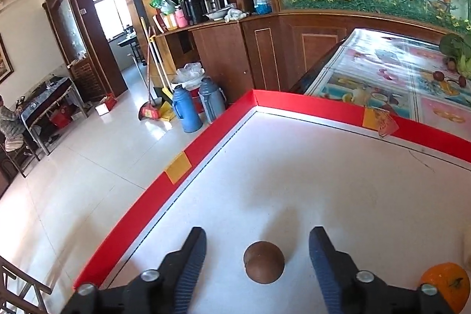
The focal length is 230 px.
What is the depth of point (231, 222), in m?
0.164
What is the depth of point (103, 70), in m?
2.492
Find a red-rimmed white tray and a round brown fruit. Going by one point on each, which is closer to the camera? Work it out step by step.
Red-rimmed white tray: at (333, 115), depth ≈ 21.7 cm
Round brown fruit: at (264, 261), depth ≈ 11.7 cm
Compare the depths: 11.7 < 21.7
Answer: round brown fruit
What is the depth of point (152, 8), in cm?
133.1
